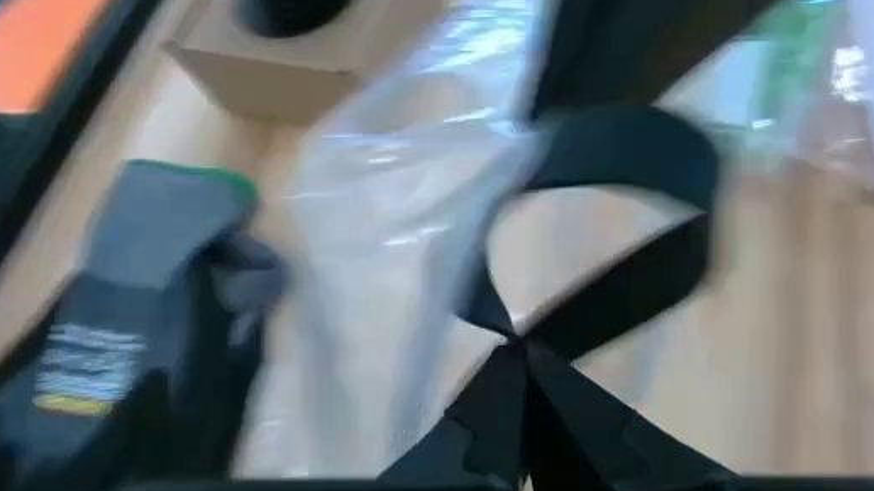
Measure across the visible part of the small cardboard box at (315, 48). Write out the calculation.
Real size ≈ 12.2 cm
Endpoints: (182, 65), (414, 37)
Size in pixels = √((414 − 182)² + (65 − 37)²) = 234 px
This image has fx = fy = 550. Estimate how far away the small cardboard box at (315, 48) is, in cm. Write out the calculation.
Distance from the camera = focal length × real size / size in pixels = 550 × 12.2 / 234 = 28.7 cm
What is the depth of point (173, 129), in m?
0.320
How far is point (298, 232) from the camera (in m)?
0.278
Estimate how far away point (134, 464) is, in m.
0.228
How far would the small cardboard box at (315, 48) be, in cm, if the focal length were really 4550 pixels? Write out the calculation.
Distance from the camera = focal length × real size / size in pixels = 4550 × 12.2 / 234 = 237.2 cm
